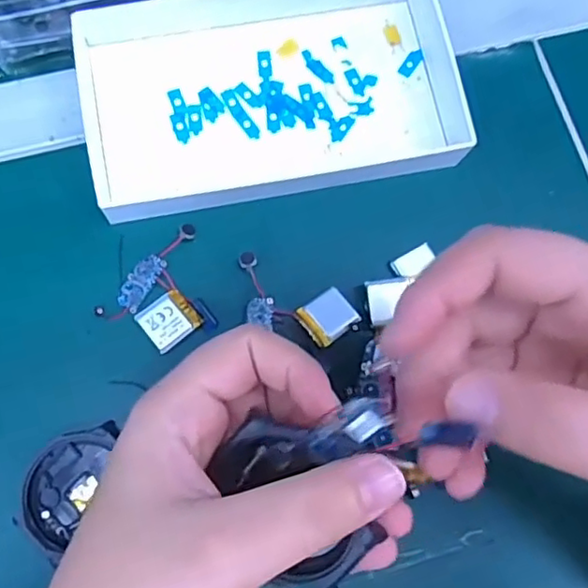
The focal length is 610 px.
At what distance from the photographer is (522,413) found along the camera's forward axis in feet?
0.517

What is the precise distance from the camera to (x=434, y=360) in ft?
0.623

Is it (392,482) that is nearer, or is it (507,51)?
(392,482)

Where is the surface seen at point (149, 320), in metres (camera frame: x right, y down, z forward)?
(-0.065, 0.012, 0.274)

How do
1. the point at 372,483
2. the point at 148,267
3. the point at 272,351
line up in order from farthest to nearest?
the point at 148,267 > the point at 272,351 > the point at 372,483

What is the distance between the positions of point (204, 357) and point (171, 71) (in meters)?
0.172

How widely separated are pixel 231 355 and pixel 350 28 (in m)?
0.201

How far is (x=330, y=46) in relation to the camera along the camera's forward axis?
0.312 meters

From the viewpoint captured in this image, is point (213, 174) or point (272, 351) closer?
point (272, 351)

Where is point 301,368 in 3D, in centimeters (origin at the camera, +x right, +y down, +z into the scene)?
(0.2, 2.4, 19.9)

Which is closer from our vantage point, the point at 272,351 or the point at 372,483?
the point at 372,483

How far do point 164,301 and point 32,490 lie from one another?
0.096 m

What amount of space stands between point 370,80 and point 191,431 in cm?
20.6

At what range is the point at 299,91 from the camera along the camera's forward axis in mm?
307

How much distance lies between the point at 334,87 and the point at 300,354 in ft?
0.542

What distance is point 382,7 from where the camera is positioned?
32.0 centimetres

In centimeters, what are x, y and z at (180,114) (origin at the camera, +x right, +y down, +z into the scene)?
(-5.6, -8.9, 29.8)

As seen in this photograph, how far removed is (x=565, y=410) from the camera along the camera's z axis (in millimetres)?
154

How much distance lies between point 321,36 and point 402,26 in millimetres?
43

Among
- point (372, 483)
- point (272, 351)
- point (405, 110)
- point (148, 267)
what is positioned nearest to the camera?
point (372, 483)

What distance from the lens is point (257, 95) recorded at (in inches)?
11.97

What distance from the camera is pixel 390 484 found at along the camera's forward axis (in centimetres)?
17.0

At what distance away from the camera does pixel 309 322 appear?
28.0 cm
